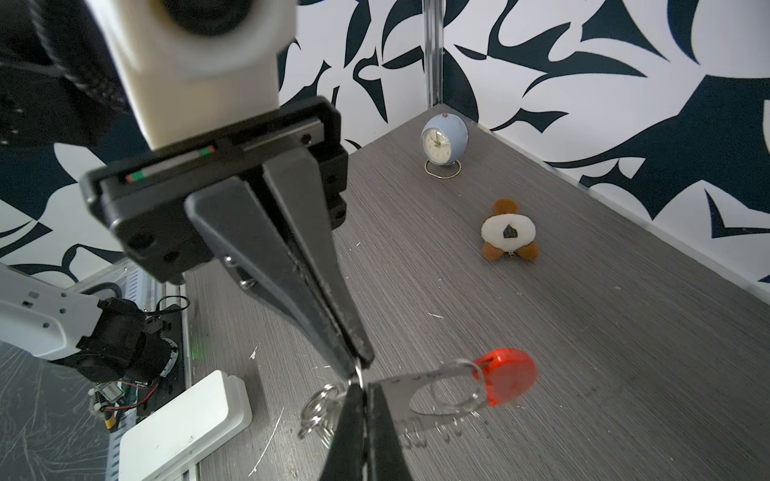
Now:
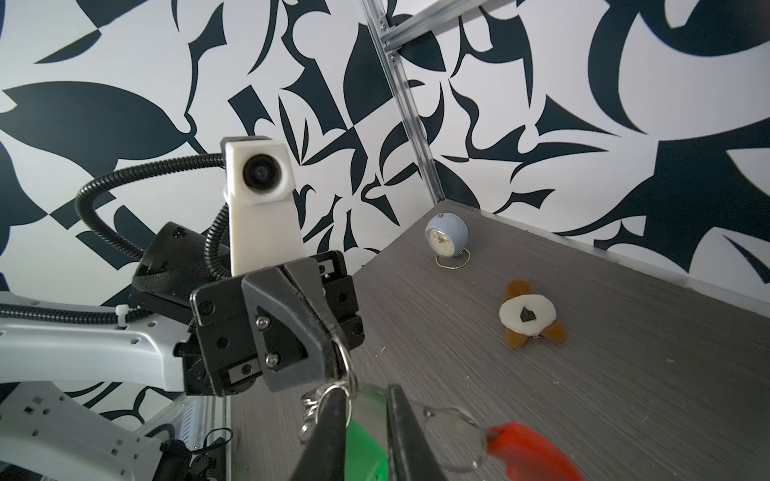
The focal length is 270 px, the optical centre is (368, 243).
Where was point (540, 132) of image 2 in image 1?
[584, 37]
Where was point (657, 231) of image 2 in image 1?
[646, 176]
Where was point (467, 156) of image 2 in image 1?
[485, 53]
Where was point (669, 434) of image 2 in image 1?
[598, 340]
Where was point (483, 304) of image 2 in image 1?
[466, 218]
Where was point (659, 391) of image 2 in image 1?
[601, 308]
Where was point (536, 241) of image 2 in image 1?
[529, 166]
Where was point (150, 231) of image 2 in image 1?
hidden
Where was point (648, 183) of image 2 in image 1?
[667, 123]
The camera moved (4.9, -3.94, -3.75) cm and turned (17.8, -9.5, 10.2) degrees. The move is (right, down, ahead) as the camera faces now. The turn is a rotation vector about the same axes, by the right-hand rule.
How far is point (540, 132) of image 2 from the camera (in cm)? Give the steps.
Match in image 1: (584, 37)
Lens distortion: small, but non-square pixels can throw off triangulation
Depth by eye ≈ 46.0 cm
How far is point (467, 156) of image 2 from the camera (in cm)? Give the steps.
Match in image 1: (485, 53)
Lens distortion: small, but non-square pixels can throw off triangulation
Depth by eye ≈ 64.5 cm
